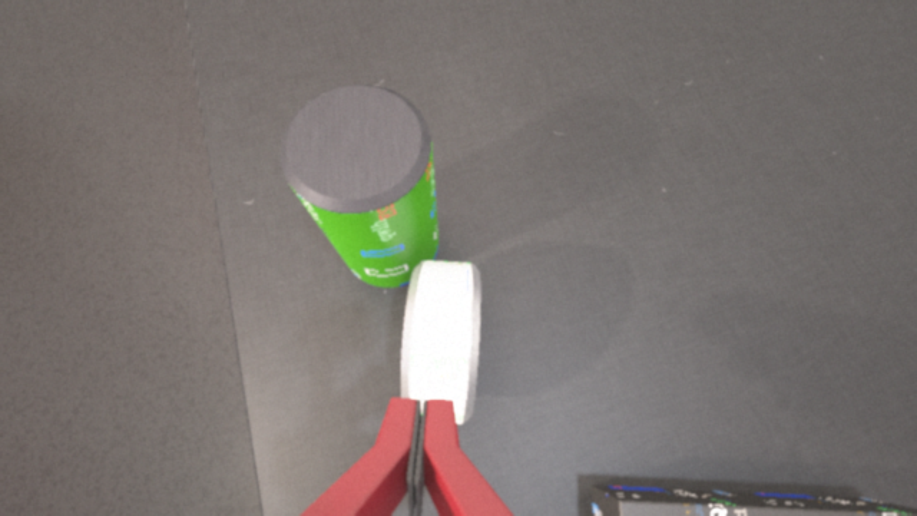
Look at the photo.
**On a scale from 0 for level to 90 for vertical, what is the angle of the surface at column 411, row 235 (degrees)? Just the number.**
90

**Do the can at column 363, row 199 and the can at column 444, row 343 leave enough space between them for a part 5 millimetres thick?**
yes

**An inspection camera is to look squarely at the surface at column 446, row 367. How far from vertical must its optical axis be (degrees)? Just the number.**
26

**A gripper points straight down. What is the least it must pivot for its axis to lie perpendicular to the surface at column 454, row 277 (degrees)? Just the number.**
38

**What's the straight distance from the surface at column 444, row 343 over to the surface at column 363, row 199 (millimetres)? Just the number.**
72

